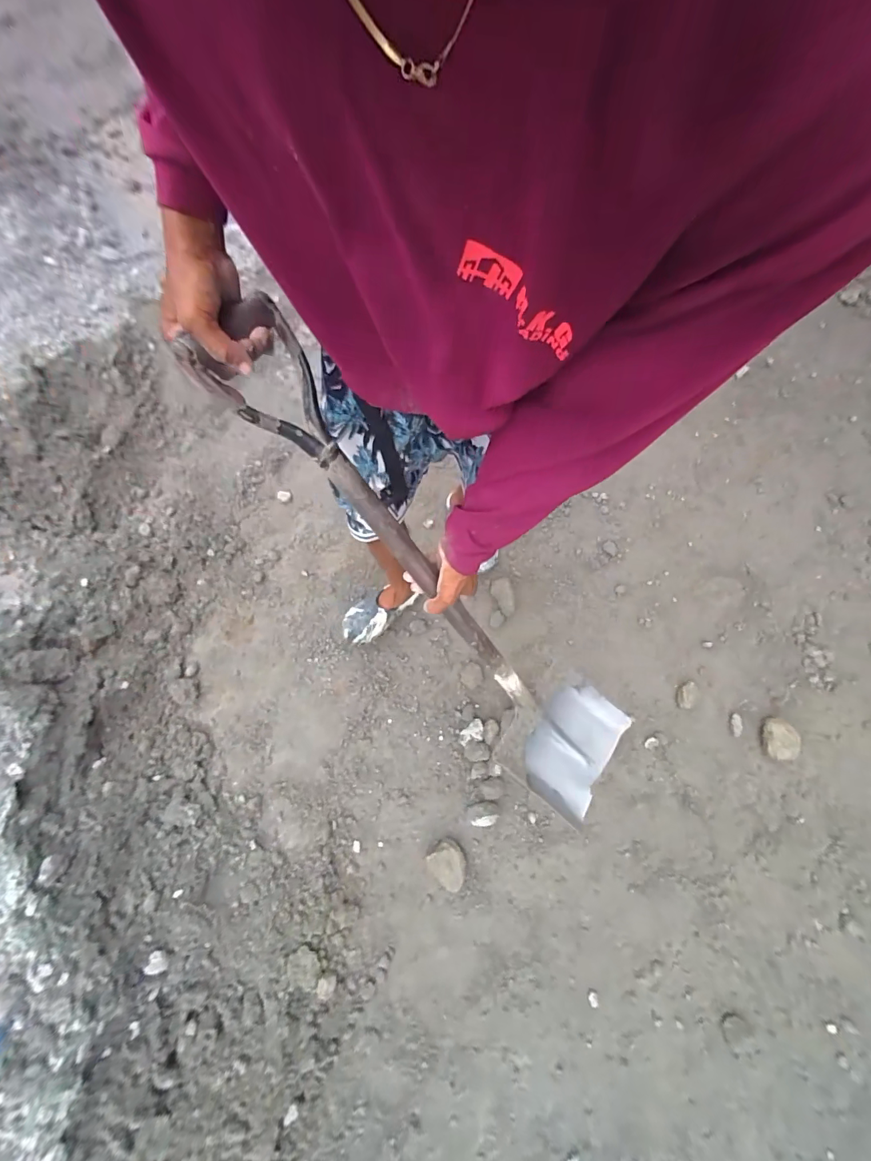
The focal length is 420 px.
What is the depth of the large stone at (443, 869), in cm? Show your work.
Edge pixels: (450, 838), (450, 893)
Actual size ~ 14.1 cm
Size in pixels = 893 - 838 = 55 px
Distance = focal length * actual size / size in pixels = 420 * 14.1 / 55 = 107.7 cm
